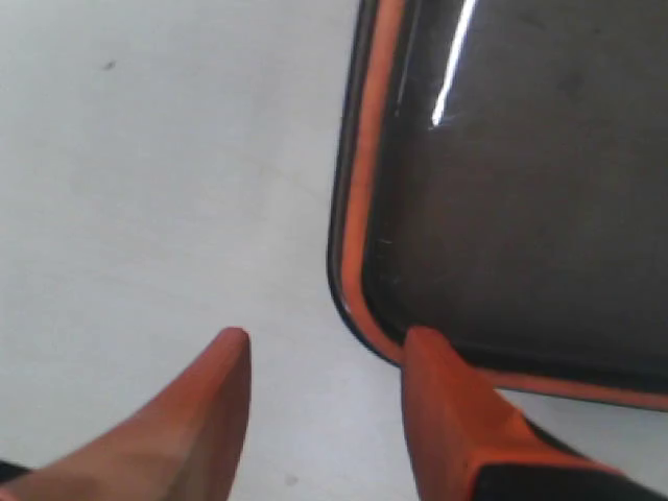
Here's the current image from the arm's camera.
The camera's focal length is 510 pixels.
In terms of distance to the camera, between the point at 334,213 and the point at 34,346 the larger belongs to the point at 34,346.
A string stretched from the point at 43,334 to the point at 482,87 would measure 0.179 m.
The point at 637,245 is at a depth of 0.159 m.
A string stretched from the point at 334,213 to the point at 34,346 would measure 0.130 m.
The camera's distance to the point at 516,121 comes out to 0.150 m.
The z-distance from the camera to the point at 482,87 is 0.148 m.
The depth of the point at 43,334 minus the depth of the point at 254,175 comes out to 0.031 m.
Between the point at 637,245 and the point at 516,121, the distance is 0.055 m.
